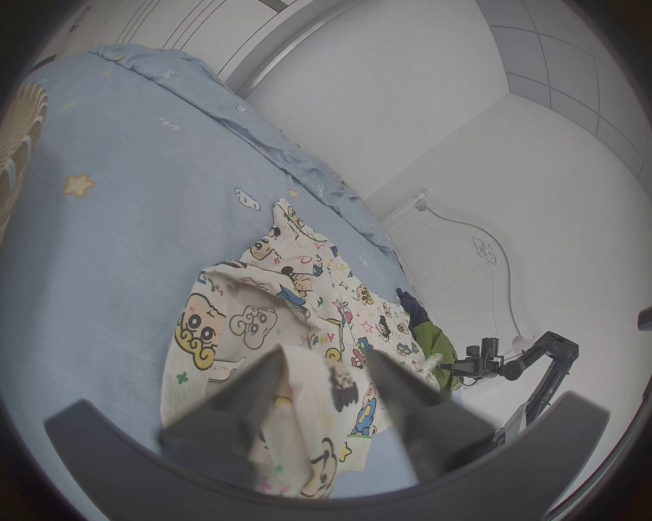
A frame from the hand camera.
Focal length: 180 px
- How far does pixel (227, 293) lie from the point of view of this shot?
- Roughly 12.6 centimeters from the viewpoint.
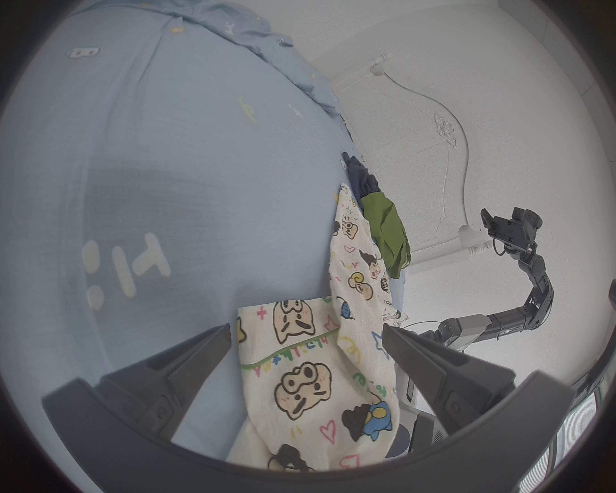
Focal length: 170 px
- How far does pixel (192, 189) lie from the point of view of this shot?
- Roughly 10.0 centimeters from the viewpoint.
